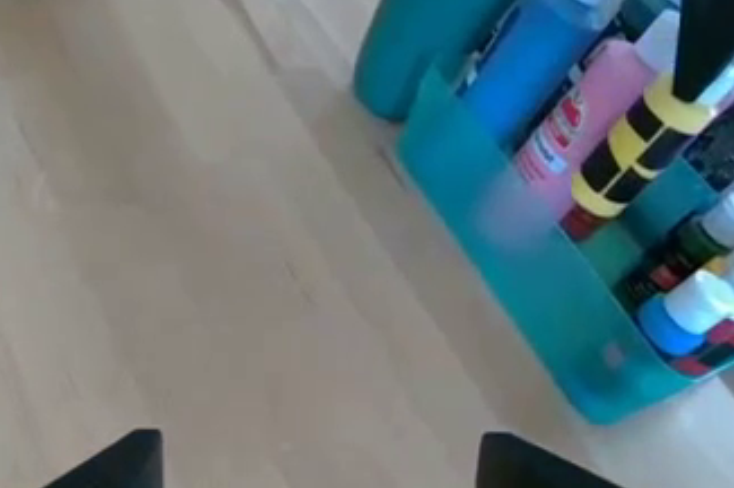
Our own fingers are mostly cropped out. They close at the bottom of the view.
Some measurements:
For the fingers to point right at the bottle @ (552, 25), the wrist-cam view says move up.
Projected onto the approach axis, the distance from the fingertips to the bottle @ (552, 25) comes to 13.7 inches.
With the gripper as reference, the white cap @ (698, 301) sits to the right.
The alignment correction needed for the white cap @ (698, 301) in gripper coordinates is 8.3 inches to the right and 2.2 inches down.
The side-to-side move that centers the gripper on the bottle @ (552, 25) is 6.0 inches to the right.
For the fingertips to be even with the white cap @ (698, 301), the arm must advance 10.1 inches.
